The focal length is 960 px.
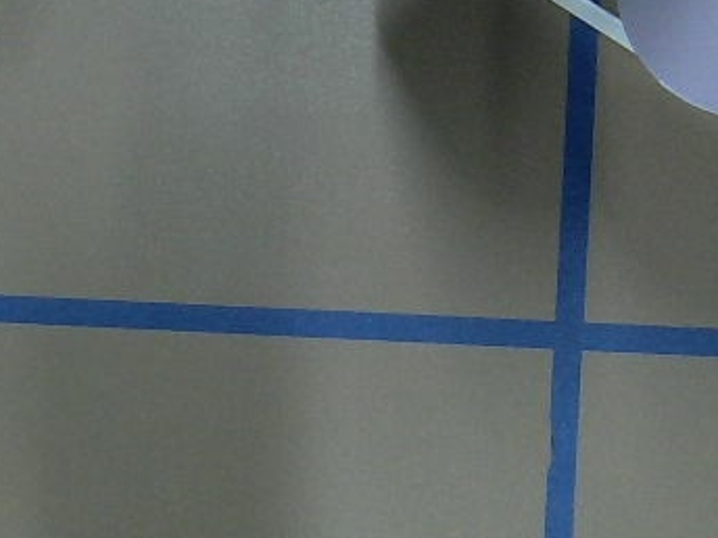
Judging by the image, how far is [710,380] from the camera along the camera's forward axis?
34.7cm

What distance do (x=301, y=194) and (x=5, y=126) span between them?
0.112 meters

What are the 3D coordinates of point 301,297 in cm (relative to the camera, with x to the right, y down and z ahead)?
(-2.1, 1.0, 34.8)

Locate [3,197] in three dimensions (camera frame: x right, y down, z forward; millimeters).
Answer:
(-131, -27, 349)

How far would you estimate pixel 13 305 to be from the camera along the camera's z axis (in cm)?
34.7

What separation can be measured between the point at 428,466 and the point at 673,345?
9.6 centimetres

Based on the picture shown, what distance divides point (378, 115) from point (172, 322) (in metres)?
0.106

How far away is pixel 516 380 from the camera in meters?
0.347

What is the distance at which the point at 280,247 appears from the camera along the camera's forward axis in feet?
1.144

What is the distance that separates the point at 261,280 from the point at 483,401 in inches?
3.55

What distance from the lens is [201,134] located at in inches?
13.80

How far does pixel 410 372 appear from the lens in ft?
1.137

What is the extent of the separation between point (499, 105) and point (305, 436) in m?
0.138

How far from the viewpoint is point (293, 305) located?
1.140 feet

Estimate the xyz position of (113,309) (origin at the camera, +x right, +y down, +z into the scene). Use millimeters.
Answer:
(-90, 15, 347)

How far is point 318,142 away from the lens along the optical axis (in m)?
0.351

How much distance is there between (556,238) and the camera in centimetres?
34.9
